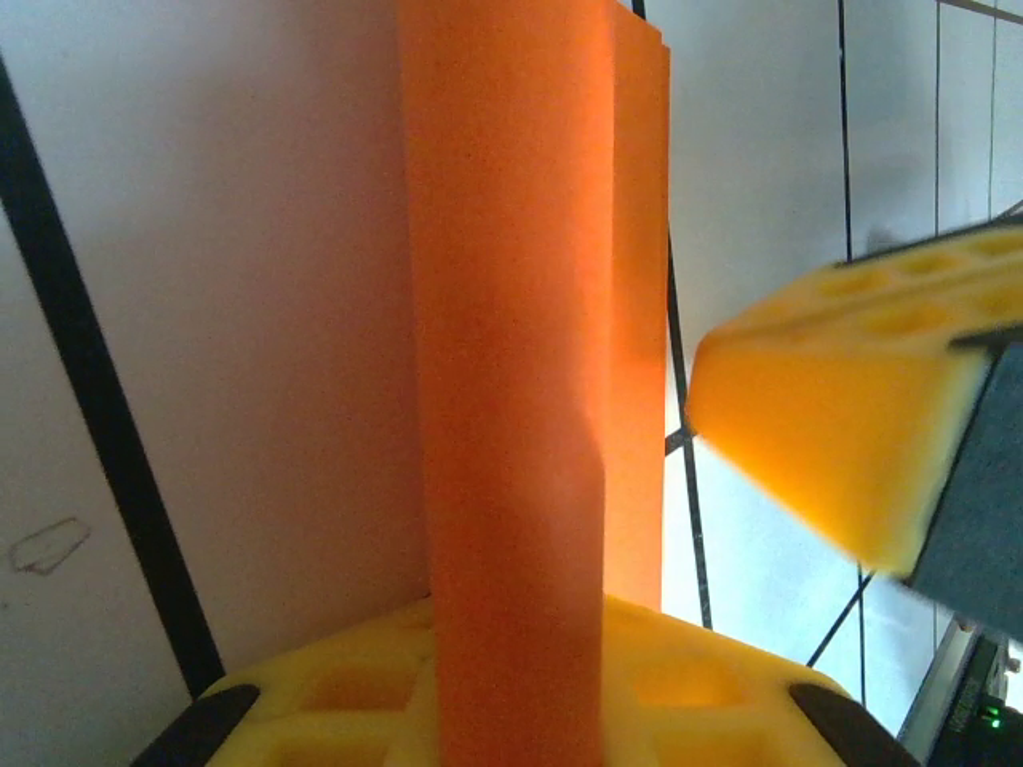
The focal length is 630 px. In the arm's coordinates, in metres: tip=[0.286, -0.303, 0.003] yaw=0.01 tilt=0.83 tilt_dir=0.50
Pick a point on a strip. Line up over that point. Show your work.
Strip: pixel (29, 206)
Spot straight below the gripper: (485, 601)
Offset right in the picture ≈ -0.053 m
Offset up in the picture ≈ 0.055 m
Picture right, in the arm's axes = (cos(yaw), sin(yaw)) = (cos(0.01), sin(0.01)) = (1.000, 0.010)
Picture up, in the arm's axes = (-sin(yaw), cos(yaw)) = (-0.010, 1.000)
Move = offset right · picture right + offset up · picture up = -0.053 · (1.000, 0.010) + 0.055 · (-0.010, 1.000) = (-0.054, 0.054) m
Target = tip + move = (0.286, -0.303) + (-0.054, 0.054) = (0.232, -0.249) m
Distance to move = √((-0.054)² + 0.054²) = 0.076 m
Lined up to begin with (within 0.02 m)? 0.076 ≥ 0.02, so no
